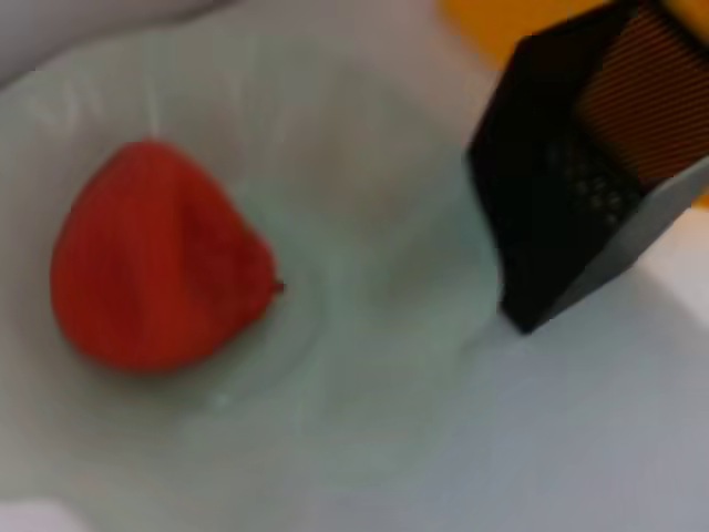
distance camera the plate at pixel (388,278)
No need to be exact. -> 29cm.
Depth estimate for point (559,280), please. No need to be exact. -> 27cm.
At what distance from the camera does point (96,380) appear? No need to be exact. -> 26cm.
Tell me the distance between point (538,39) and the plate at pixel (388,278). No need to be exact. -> 11cm.
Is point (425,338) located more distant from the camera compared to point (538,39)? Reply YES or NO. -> YES.
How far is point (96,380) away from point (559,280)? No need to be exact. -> 19cm.
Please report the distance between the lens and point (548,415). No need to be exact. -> 28cm.
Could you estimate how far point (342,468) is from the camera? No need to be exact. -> 26cm.
